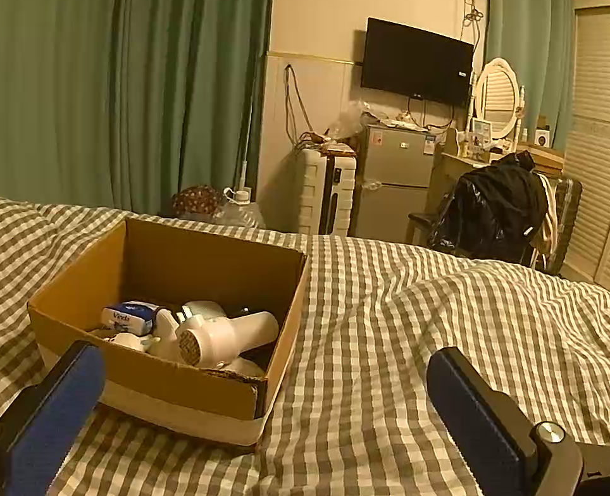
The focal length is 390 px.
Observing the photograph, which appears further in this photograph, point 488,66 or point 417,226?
point 488,66

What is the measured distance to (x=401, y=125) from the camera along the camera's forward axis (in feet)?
6.58

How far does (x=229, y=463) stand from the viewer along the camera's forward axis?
0.950ft

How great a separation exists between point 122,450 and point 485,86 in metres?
2.64

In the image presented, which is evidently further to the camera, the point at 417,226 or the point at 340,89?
the point at 340,89

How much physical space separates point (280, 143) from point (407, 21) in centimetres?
113.2

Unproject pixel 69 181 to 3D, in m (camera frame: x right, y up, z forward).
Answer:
(-1.092, 0.305, 1.569)

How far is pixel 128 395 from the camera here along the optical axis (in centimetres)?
28.1

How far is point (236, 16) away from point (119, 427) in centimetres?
229.9

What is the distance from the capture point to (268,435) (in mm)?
312

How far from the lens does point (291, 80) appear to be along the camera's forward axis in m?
2.14

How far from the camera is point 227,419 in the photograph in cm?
27.7

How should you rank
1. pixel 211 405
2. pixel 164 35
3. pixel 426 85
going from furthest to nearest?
1. pixel 426 85
2. pixel 164 35
3. pixel 211 405

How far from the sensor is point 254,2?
6.517 feet

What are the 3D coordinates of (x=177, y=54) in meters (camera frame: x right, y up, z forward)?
(-0.742, 1.153, 2.035)

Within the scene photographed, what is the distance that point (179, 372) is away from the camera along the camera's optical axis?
25.8 cm

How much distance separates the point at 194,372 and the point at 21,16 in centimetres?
142.3

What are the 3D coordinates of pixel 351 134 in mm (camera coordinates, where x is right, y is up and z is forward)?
(273, 646, 2166)

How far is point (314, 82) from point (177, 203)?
3.572 ft

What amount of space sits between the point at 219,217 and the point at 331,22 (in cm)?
136.4

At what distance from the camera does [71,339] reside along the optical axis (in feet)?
0.87

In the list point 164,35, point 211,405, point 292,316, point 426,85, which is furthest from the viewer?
point 426,85

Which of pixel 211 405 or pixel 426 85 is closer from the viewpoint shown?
pixel 211 405
